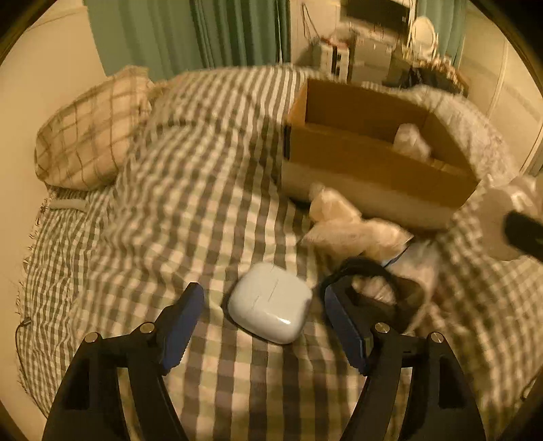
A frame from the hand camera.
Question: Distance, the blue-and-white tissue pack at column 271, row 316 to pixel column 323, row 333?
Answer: blue-and-white tissue pack not visible

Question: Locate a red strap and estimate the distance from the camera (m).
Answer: not in view

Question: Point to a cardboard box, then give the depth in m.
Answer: column 373, row 159, 0.154 m

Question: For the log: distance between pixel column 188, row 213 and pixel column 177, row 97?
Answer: 0.235 m

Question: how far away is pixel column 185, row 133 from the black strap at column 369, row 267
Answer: 0.253 m

